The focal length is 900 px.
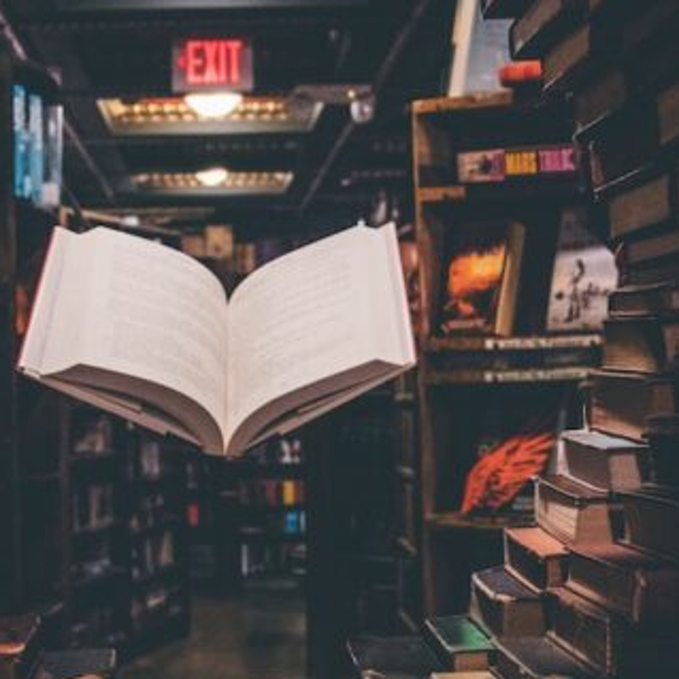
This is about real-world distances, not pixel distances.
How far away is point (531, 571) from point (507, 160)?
168cm

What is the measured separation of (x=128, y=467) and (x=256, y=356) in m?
3.39

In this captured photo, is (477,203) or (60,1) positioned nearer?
(477,203)

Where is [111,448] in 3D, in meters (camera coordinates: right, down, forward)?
(-1.09, 0.52, 4.19)

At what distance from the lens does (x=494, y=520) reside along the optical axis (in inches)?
104

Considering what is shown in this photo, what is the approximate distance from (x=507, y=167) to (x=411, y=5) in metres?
1.66

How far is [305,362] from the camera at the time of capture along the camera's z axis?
0.92m

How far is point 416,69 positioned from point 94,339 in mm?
3977

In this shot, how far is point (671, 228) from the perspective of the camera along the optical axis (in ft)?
3.47

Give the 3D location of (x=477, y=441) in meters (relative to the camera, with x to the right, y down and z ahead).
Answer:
(0.41, 0.31, 2.83)

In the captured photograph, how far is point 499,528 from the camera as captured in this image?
2.63 metres

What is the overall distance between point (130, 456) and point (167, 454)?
69cm

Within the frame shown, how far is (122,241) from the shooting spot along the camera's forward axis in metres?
1.04

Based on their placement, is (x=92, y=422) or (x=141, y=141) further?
(x=141, y=141)

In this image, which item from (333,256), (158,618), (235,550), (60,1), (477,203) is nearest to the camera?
(333,256)

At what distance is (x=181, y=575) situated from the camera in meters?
4.69

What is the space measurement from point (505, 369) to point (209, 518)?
13.4 ft

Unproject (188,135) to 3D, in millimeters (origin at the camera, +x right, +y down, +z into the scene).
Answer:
(-1045, -1409, 6075)

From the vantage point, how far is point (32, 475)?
3.00 m

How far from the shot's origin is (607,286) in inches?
104

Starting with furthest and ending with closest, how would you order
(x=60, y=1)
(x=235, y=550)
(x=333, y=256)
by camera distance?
(x=235, y=550) > (x=60, y=1) > (x=333, y=256)

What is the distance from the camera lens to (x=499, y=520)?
104 inches

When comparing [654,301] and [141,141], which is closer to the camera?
[654,301]
